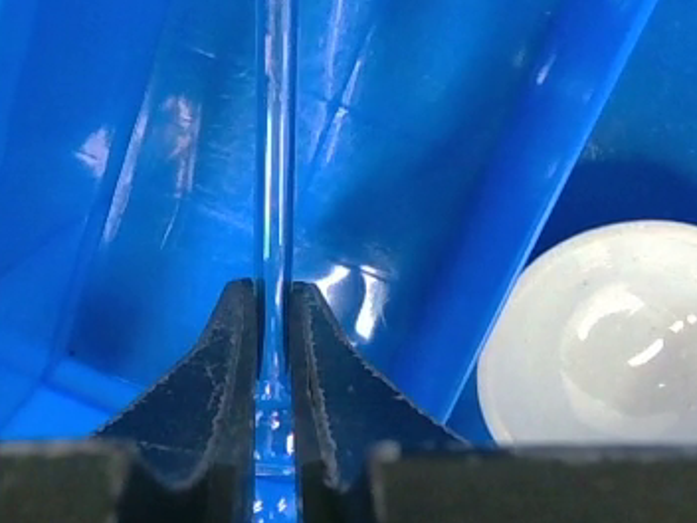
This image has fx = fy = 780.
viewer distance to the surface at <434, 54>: 169 mm
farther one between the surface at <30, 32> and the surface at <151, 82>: the surface at <151, 82>
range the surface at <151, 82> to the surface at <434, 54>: 66 mm
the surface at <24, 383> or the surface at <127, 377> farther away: the surface at <127, 377>
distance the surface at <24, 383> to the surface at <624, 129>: 145 mm
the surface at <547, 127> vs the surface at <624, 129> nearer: the surface at <547, 127>
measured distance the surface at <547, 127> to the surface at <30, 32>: 85 mm
